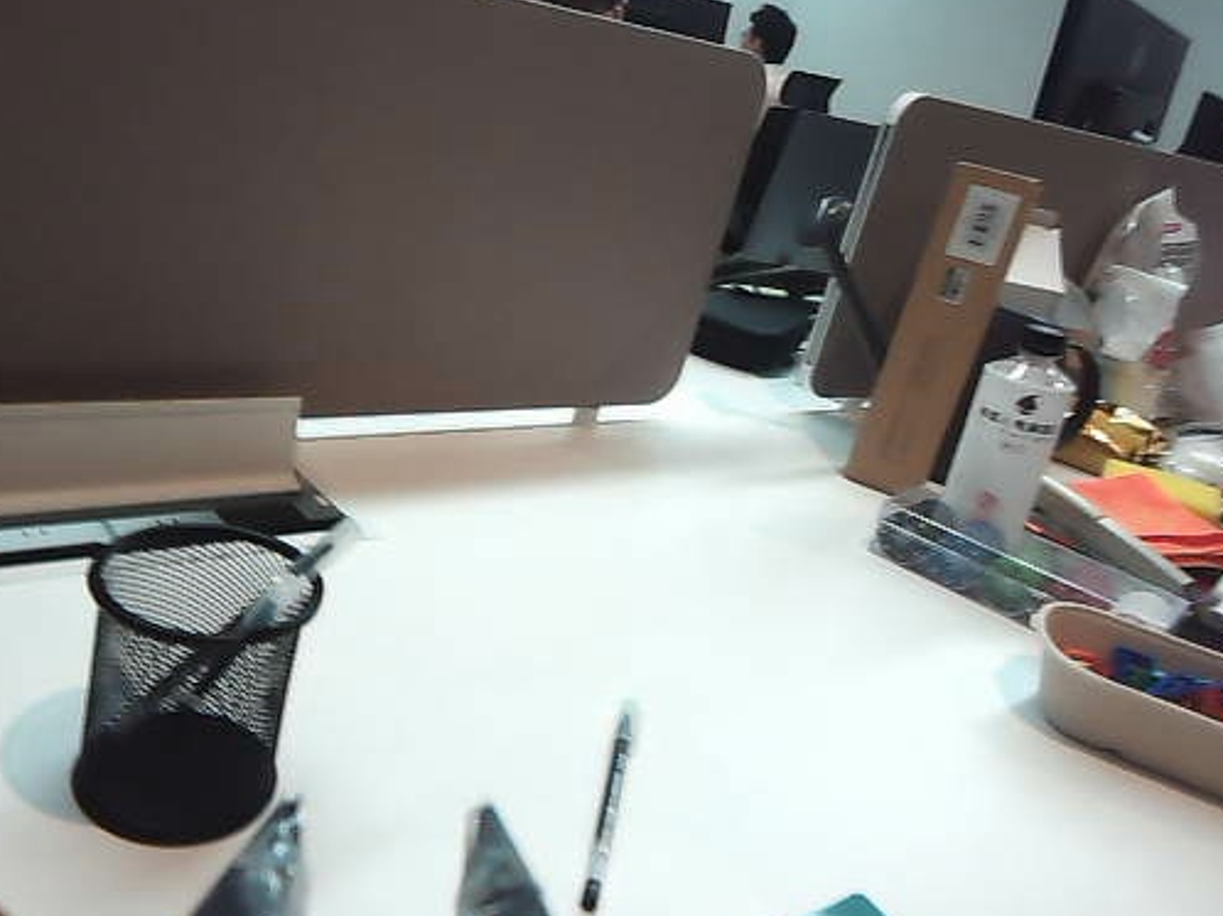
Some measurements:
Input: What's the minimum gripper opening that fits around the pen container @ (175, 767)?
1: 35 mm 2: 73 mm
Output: 2: 73 mm
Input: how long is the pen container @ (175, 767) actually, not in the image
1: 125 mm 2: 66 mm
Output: 1: 125 mm
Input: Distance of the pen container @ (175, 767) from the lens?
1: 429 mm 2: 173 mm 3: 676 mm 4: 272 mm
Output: 1: 429 mm
